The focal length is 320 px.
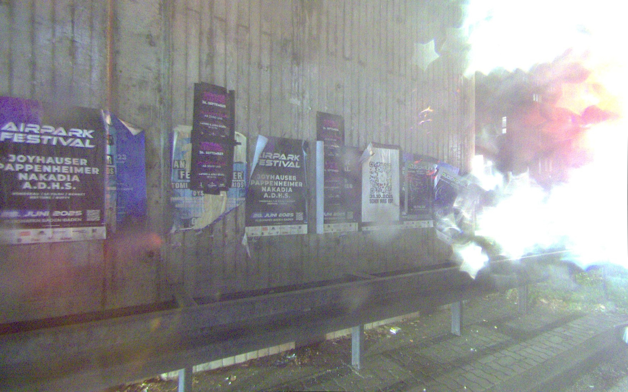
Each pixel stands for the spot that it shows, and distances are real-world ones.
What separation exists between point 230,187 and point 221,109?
60cm

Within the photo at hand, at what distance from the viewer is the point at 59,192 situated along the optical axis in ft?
6.67

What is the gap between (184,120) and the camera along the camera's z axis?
95.9 inches

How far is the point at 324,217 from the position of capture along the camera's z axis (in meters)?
3.12

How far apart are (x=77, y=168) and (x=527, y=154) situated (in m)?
52.6

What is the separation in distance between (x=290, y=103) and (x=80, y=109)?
61.5 inches

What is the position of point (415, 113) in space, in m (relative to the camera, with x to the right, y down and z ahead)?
(1.18, -0.97, 3.84)

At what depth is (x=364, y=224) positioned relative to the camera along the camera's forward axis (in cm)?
341

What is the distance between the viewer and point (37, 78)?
1967mm

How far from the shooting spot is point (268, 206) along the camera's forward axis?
280 centimetres

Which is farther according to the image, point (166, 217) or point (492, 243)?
point (492, 243)

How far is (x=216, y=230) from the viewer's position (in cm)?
254

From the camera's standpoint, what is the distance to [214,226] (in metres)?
2.55

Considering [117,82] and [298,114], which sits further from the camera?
[298,114]

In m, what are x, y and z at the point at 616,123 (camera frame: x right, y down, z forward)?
(57.13, -13.65, 61.42)

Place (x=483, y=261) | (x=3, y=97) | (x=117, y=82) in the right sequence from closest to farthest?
(x=3, y=97)
(x=117, y=82)
(x=483, y=261)

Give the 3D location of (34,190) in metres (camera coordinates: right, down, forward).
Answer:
(-1.73, -0.05, 1.97)

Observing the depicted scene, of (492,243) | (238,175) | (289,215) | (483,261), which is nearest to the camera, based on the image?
(238,175)

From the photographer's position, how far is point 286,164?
116 inches

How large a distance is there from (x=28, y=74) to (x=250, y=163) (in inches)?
58.0

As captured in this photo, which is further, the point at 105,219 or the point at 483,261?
the point at 483,261

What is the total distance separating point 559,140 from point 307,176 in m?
62.3

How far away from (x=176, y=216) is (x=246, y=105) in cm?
104
